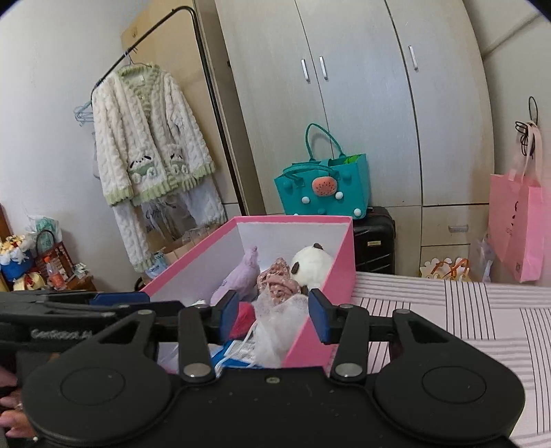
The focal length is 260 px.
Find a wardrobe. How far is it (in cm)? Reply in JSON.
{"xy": [391, 75], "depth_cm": 74.1}
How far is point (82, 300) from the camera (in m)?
0.17
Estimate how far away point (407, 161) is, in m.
0.87
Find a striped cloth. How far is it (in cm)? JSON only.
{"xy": [482, 313], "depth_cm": 25.3}
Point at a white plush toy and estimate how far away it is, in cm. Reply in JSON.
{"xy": [312, 263], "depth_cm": 33.8}
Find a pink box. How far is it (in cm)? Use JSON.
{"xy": [190, 280], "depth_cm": 35.2}
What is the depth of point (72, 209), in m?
1.21
